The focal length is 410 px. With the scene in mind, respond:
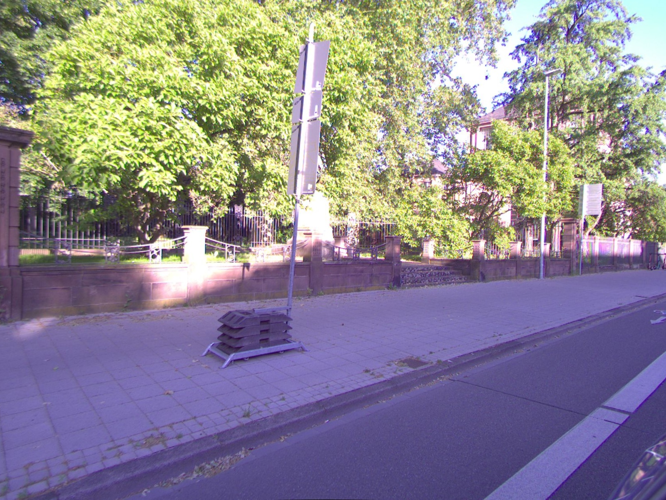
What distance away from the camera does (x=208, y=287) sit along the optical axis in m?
8.12

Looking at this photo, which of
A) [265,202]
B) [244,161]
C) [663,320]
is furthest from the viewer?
[244,161]

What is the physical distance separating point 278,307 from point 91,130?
13.8ft

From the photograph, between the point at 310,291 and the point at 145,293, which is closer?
the point at 145,293

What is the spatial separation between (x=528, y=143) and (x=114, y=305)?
57.4 feet

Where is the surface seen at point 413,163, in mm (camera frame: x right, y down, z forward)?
(6963, -7181, 35836)

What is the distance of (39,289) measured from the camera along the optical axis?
247 inches

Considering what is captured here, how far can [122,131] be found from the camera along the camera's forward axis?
580 centimetres

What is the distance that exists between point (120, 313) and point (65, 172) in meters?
2.28

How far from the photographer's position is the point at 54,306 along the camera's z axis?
6.42 metres

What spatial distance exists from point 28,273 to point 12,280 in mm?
219

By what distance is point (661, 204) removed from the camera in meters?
30.7

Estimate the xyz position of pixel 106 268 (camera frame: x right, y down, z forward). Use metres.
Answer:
(-3.79, 0.30, 6.86)

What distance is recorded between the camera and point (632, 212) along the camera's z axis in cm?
3791

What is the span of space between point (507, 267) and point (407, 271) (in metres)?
5.38

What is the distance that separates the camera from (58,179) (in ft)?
20.1

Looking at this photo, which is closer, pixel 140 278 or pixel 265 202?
pixel 140 278

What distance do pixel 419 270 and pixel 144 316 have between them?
31.6 ft

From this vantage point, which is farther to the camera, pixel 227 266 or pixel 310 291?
pixel 310 291

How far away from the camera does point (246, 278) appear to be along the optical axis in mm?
8689

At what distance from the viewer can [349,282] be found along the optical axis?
10.7 meters

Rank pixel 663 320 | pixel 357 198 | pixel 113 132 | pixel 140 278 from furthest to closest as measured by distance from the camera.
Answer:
1. pixel 357 198
2. pixel 663 320
3. pixel 140 278
4. pixel 113 132

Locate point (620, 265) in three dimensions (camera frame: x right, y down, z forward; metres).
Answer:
(17.89, 0.92, 26.07)
